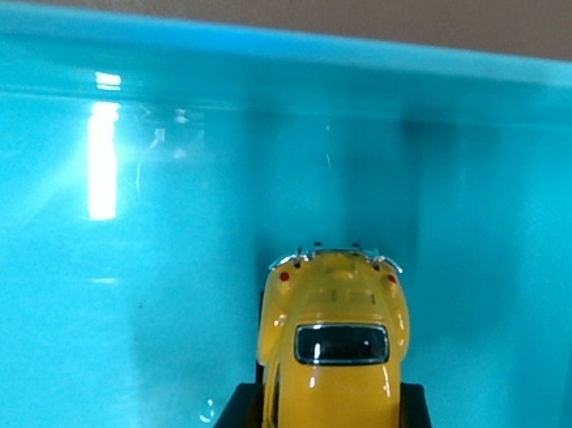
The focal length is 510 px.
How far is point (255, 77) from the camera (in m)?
0.113
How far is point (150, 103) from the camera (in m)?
0.159
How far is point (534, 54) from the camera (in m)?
0.177
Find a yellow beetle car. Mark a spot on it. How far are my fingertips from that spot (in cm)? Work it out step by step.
Where the fingertips would meet: at (328, 412), depth: about 16.4 cm
Yellow beetle car: at (334, 316), depth: about 14.8 cm
Forward = object depth - fingertip depth = 14.8 - 16.4 = -1.6 cm
Right of the fingertips: about 0.3 cm
Down from the fingertips: about -3.4 cm
Straight-line distance = sqrt(forward^2 + right^2 + down^2) = sqrt((-1.6)^2 + 0.3^2 + (-3.4)^2) = 3.8 cm
